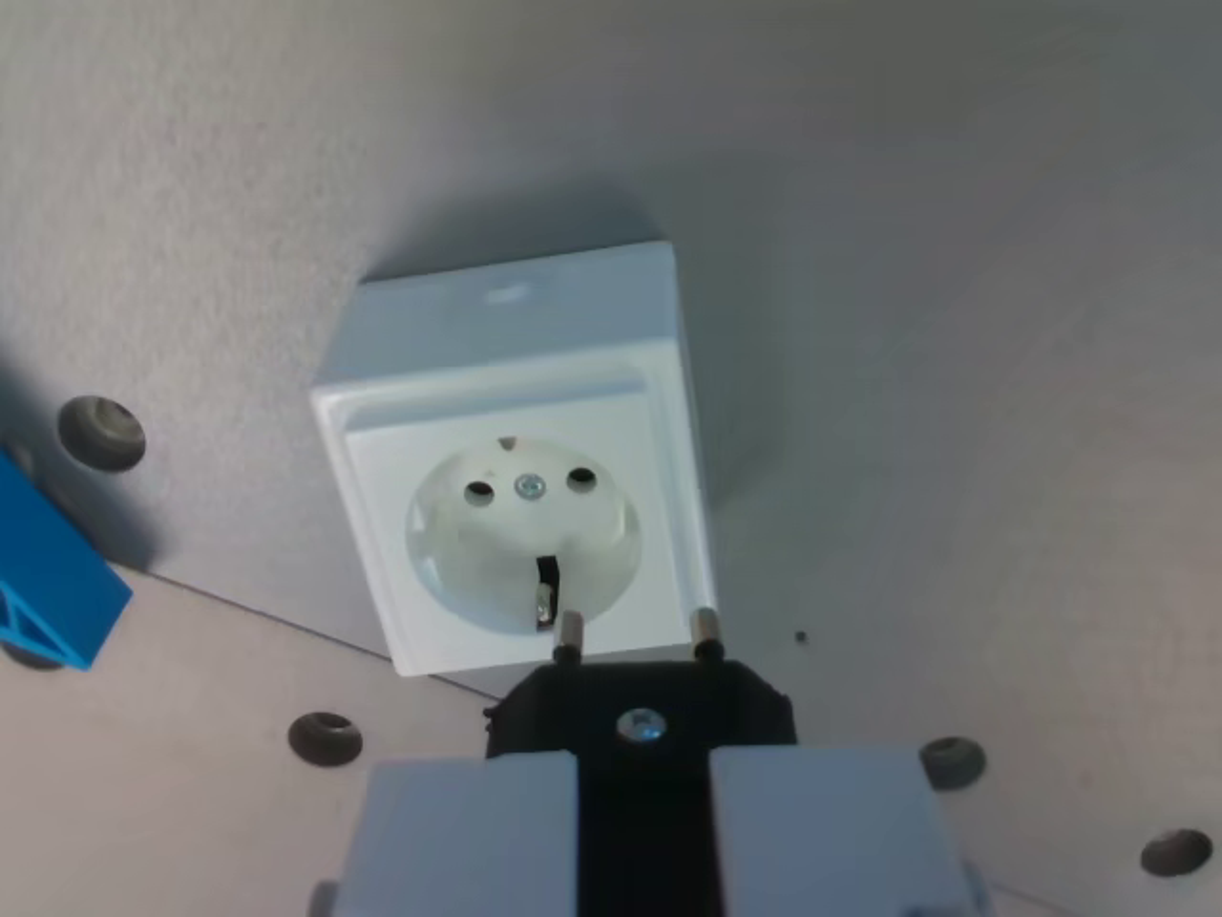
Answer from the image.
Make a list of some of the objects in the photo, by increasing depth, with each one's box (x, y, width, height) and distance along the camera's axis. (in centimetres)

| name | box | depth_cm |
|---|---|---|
| white power socket | [311, 243, 405, 433] | 18.7 |
| blue plastic part | [0, 455, 132, 216] | 23.4 |

